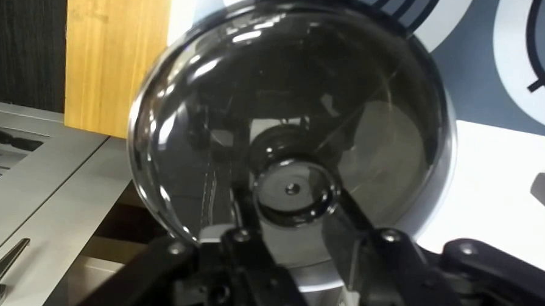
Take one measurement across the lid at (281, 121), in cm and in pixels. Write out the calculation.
True size ≈ 10.8 cm
Endpoints: (143, 84), (434, 164)
Size in the image = √((434 - 143)² + (164 - 84)²) = 302 px
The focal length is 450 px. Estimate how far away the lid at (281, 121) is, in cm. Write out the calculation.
Distance from the camera = focal length · true size / size in the image = 450 · 10.8 / 302 = 16.1 cm
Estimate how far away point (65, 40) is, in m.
1.08
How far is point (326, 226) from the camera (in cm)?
16.9
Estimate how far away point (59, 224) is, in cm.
73.1
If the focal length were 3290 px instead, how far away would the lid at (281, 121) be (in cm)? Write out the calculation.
Distance from the camera = focal length · true size / size in the image = 3290 · 10.8 / 302 = 117.7 cm
